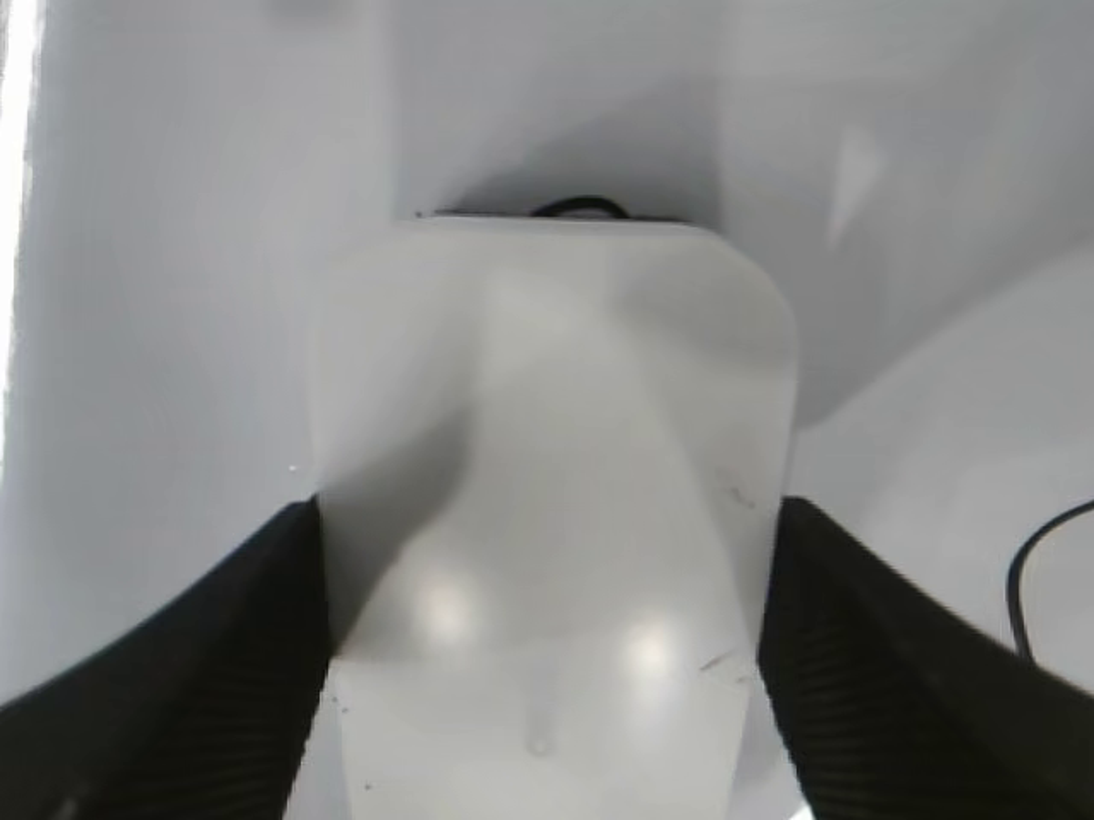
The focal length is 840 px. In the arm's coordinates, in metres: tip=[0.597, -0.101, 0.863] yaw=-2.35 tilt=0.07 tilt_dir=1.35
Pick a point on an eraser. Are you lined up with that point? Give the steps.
Eraser: at (554, 511)
Going straight down, the gripper lands at: (542, 555)
Gap right in the image ≈ 0.001 m
Gap up in the image ≈ 0.013 m
Image right, in the arm's axes = (cos(yaw), sin(yaw)) = (cos(-2.35), sin(-2.35)) = (-0.703, -0.711)
Image up, in the arm's axes = (-sin(yaw), cos(yaw)) = (0.711, -0.703)
Move = gap right · image right + gap up · image up = 0.001 · (-0.703, -0.711) + 0.013 · (0.711, -0.703) = (0.009, -0.010) m
Target = tip + move = (0.597, -0.101) + (0.009, -0.010) = (0.606, -0.111) m
Length of the move = √(0.009² + (-0.010)²) = 0.013 m
Lined up (within 0.02 m)? 0.013 < 0.02, so yes
